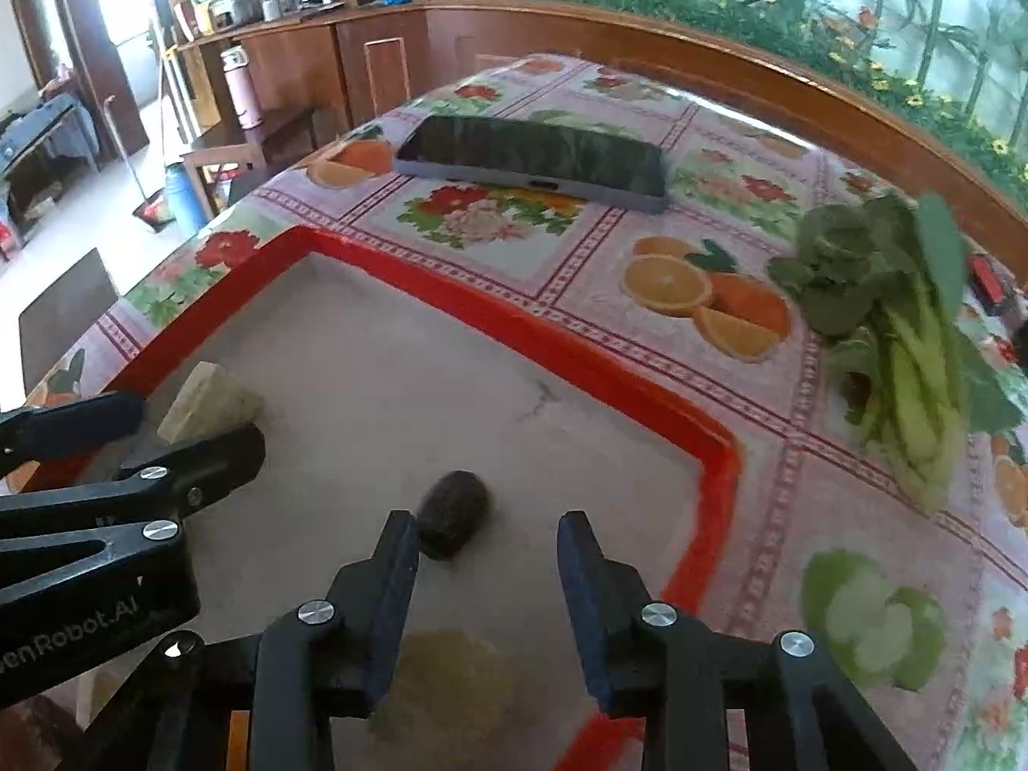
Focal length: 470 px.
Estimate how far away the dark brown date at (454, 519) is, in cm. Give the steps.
Physical size ≈ 1.9 cm
Edge pixels: (427, 492), (473, 538)
Size in pixels = sqrt((473 - 427)^2 + (538 - 492)^2) = 65 px
Depth = focal length * physical size / size in pixels = 470 * 1.9 / 65 = 13.7 cm
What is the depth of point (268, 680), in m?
0.059
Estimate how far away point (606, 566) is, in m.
0.095
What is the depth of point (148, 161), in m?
2.085
